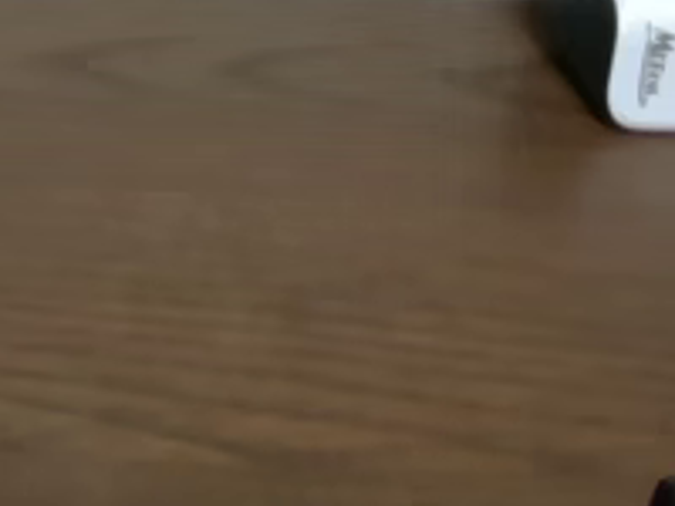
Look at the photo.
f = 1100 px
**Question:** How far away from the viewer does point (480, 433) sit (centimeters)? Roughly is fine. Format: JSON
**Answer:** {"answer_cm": 36}

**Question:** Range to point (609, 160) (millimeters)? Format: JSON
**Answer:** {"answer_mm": 502}

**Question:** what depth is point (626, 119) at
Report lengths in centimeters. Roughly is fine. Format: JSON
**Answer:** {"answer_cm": 52}

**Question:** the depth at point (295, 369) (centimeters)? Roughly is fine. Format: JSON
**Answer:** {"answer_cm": 37}

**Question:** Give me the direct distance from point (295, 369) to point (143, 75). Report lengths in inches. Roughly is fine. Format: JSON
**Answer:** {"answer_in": 8}

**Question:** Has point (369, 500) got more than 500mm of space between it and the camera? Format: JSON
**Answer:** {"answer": false}

